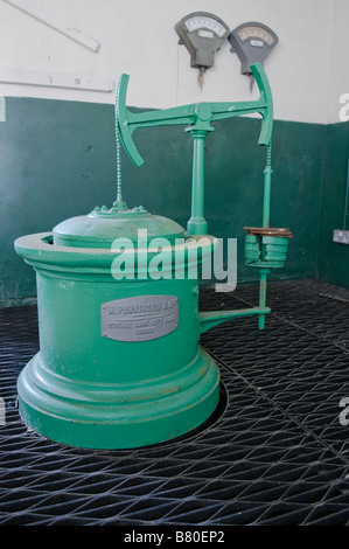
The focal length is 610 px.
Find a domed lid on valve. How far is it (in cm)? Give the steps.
Location: (114, 228)
Edge pixels: (53, 230), (179, 224)
Apparent size = sqrt((179 - 53)^2 + (230 - 224)^2) = 126 px
True size: about 47.4 cm
Depth = focal length * true size / apparent size = 610 * 47.4 / 126 = 229.5 cm
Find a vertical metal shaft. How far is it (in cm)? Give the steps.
Location: (265, 224)
Edge pixels: (260, 327), (270, 143)
Apparent size = sqrt((270 - 260)^2 + (327 - 143)^2) = 184 px
True size: about 89.4 cm
Depth = focal length * true size / apparent size = 610 * 89.4 / 184 = 296.4 cm
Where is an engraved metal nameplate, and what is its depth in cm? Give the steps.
Location: (139, 318)
Edge pixels: (100, 322), (178, 312)
Apparent size = sqrt((178 - 100)^2 + (322 - 312)^2) = 79 px
True size: about 28.3 cm
Depth = focal length * true size / apparent size = 610 * 28.3 / 79 = 218.5 cm
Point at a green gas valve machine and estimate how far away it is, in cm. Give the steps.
Location: (134, 312)
Edge pixels: (78, 445), (257, 63)
Apparent size = sqrt((257 - 78)^2 + (445 - 63)^2) = 422 px
True size: about 155.8 cm
Depth = focal length * true size / apparent size = 610 * 155.8 / 422 = 225.2 cm
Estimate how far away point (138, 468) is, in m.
2.10
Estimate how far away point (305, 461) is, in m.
2.12
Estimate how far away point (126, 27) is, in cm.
390.5
